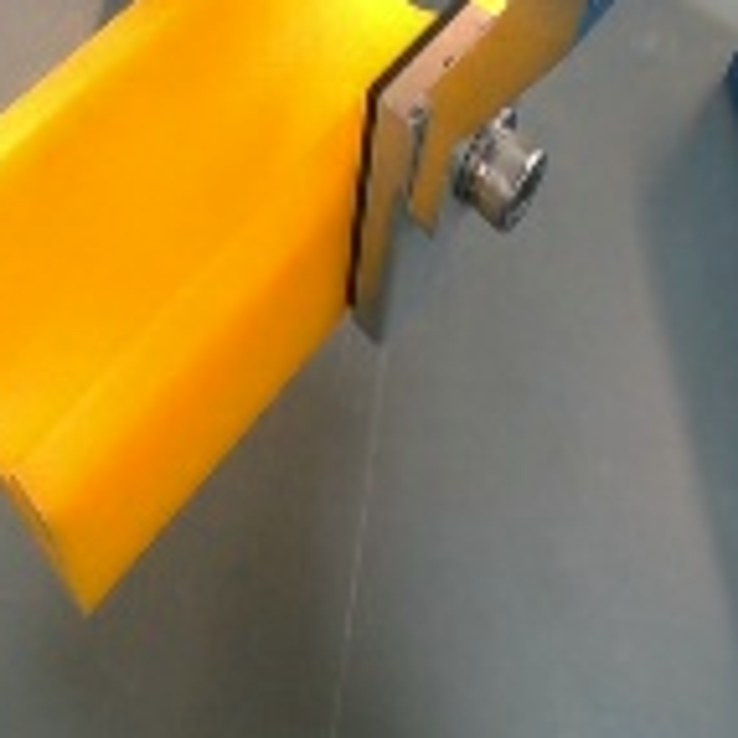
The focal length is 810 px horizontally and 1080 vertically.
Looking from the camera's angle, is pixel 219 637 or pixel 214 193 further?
pixel 219 637

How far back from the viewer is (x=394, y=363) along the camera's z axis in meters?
0.224

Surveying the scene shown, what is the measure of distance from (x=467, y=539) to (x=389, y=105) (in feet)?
0.354

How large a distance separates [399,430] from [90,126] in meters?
0.110

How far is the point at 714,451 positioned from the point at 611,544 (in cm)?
3.8

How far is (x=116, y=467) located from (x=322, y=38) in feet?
0.251

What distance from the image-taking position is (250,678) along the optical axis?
0.604 ft

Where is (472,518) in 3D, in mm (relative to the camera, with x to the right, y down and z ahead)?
(25, 28, 208)

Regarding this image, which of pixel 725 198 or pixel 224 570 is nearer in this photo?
pixel 224 570

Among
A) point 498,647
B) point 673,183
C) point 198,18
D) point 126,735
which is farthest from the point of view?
point 673,183

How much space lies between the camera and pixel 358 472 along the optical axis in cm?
20.9

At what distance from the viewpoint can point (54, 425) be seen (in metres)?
0.119

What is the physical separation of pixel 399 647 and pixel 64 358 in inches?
3.98

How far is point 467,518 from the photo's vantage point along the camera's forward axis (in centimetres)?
20.8

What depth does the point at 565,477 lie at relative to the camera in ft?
0.711

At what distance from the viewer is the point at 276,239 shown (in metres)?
0.134

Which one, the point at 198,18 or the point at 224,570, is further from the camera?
the point at 224,570

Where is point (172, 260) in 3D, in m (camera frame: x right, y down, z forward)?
(-0.033, -0.014, 0.132)

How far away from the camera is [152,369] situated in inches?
4.80

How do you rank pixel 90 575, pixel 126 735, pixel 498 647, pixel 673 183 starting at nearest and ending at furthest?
1. pixel 90 575
2. pixel 126 735
3. pixel 498 647
4. pixel 673 183

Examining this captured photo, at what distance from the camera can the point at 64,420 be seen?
0.120m

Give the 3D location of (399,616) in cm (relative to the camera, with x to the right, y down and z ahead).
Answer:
(0.7, 4.4, 19.5)
